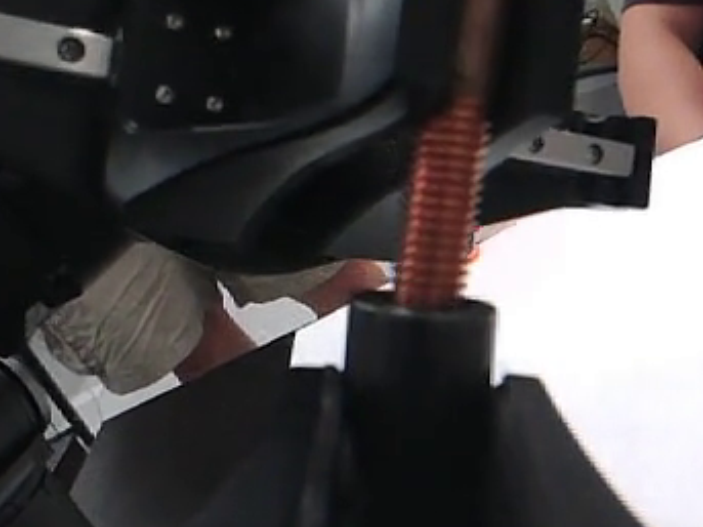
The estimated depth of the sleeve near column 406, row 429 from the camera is 10.9 centimeters.
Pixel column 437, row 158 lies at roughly 11.2 centimeters from the camera.
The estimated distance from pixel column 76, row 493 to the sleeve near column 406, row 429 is 63.1 centimeters.
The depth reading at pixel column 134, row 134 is 15.5 centimeters.
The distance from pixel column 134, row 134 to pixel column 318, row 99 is 4.3 centimeters.
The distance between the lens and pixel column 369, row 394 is 11.1 centimeters.
